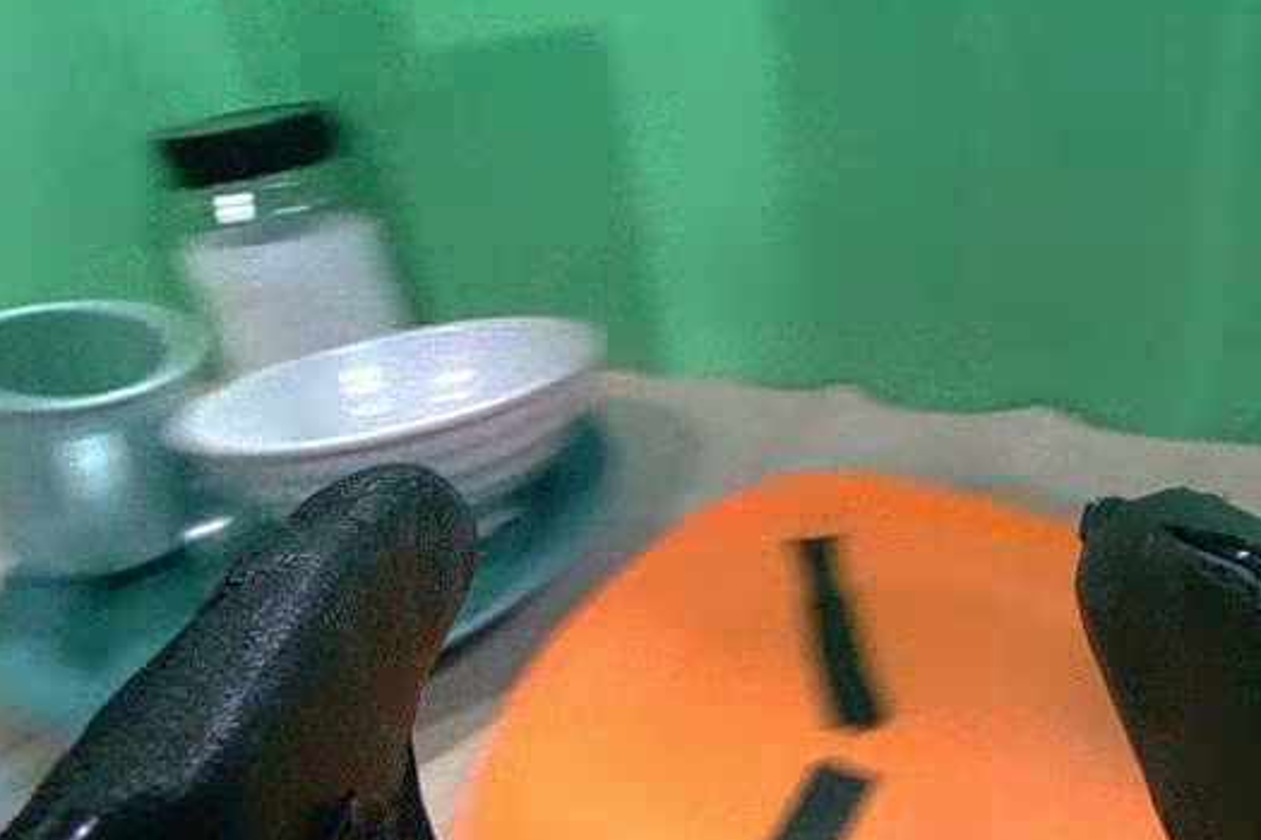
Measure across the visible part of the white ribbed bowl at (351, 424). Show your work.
Actual span ≈ 13.1 cm
Endpoints: (164, 433), (579, 414)
Apparent span = √((579 − 164)² + (433 − 414)²) = 415 px
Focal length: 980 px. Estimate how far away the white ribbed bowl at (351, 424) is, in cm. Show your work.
Depth = focal length × actual span / apparent span = 980 × 13.1 / 415 = 30.9 cm
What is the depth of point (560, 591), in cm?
32.1
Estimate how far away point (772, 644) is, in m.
0.286
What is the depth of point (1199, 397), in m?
0.337
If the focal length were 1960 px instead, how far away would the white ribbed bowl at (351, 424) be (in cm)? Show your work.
Depth = focal length × actual span / apparent span = 1960 × 13.1 / 415 = 61.9 cm
